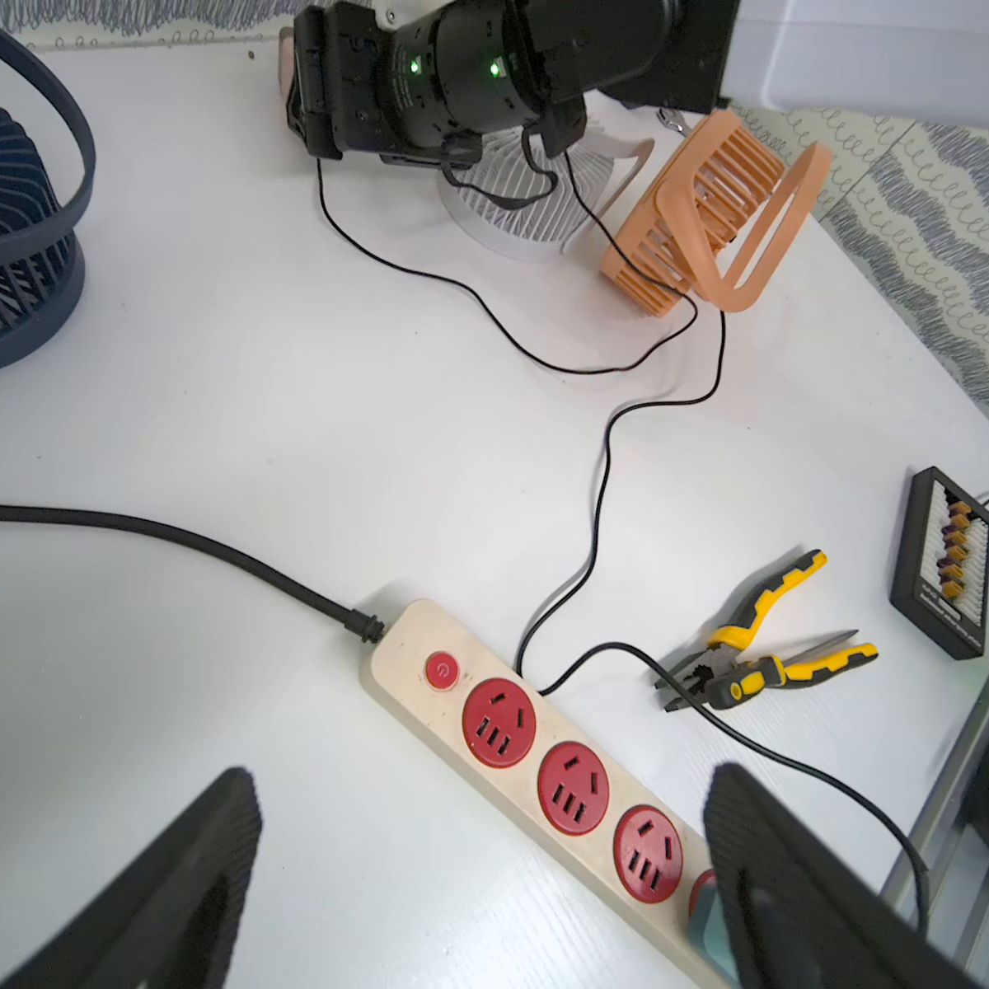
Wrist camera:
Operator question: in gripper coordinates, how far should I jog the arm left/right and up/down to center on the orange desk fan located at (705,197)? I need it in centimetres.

Go 15.1 cm right and 8.0 cm up.

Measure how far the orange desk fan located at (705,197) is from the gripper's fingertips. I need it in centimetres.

39.5 cm from the fingertips.

